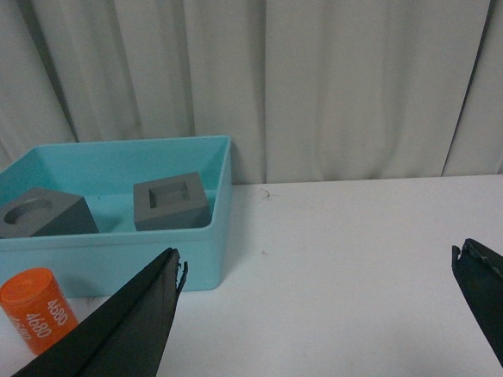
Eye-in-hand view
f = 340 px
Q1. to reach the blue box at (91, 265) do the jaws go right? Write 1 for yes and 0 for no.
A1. 0

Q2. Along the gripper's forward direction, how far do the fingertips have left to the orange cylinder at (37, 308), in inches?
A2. 5.3

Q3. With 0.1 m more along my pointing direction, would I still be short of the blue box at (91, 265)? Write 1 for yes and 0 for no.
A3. 1

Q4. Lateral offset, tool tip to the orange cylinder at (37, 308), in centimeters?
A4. left: 23.2

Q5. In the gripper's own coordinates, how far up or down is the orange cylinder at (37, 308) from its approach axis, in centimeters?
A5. down: 19.7

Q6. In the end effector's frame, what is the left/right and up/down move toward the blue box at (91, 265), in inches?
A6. left: 8.5 and down: 8.1

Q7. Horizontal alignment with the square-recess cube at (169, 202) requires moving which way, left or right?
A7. left

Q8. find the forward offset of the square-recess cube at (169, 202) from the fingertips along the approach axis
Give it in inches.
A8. 11.7

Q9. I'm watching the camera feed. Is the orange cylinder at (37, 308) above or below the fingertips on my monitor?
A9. below

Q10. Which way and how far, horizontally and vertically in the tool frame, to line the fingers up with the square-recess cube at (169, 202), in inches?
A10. left: 5.9 and down: 7.4

